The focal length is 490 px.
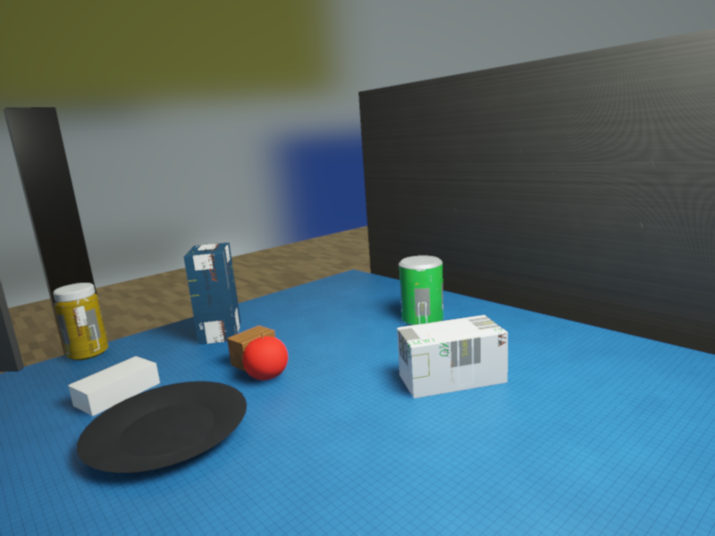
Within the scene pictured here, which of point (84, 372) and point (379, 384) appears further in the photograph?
point (84, 372)

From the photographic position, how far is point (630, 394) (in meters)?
0.59

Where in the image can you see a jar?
(80, 322)

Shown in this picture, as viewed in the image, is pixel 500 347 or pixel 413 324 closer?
pixel 500 347

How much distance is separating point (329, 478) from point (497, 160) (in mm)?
681

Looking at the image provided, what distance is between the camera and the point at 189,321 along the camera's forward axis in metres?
0.95

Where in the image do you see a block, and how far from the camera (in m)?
[113,385], 0.654 m

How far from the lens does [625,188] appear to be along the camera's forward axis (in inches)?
30.49

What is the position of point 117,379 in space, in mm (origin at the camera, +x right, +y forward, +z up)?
(-325, 662, -151)

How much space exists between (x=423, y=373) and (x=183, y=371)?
0.37 meters

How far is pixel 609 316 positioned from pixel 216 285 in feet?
2.20

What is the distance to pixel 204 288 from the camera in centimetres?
81.4

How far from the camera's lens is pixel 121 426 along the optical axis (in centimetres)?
59.2

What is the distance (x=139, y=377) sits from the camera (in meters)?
0.68

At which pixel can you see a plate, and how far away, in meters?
(161, 426), 0.590 meters

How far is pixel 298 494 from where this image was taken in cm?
46.6

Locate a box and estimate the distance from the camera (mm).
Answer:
[213,292], 818 mm

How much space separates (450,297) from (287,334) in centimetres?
33.7

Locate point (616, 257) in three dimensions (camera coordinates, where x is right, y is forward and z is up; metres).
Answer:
(0.428, 0.809, 0.017)

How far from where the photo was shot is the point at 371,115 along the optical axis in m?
1.17

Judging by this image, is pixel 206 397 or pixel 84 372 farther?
pixel 84 372
